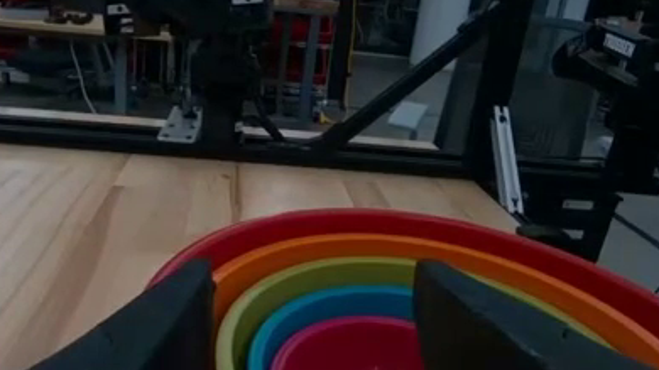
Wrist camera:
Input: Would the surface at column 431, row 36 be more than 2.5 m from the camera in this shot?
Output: yes
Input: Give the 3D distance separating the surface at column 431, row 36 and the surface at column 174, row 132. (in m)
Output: 4.715 m
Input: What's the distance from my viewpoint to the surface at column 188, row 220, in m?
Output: 0.557 m
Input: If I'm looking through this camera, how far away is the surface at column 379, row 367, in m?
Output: 0.290 m
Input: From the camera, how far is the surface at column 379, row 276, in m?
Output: 0.314 m
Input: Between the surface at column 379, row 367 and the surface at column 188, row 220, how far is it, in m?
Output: 0.323 m
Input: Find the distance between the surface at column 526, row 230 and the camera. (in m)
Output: 0.628 m
